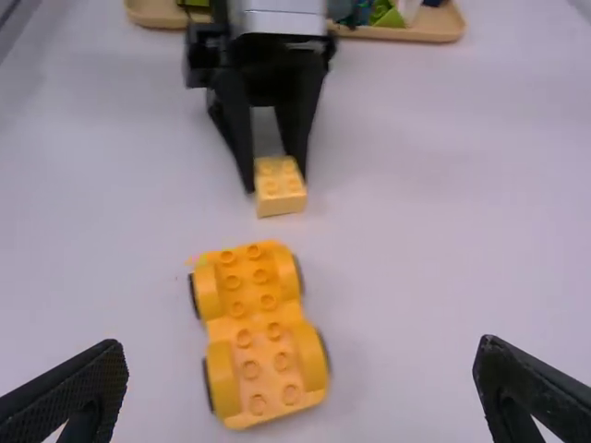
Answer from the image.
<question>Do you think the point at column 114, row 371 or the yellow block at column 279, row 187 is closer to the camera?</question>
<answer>The point at column 114, row 371.</answer>
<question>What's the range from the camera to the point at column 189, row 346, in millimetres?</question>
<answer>200 mm.</answer>
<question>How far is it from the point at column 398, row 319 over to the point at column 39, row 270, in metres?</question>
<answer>0.220 m.</answer>
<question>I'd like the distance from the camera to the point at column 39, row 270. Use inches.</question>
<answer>8.6 in.</answer>
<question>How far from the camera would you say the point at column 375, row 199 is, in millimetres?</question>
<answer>270 mm.</answer>
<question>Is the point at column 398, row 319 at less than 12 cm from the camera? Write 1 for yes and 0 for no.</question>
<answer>0</answer>
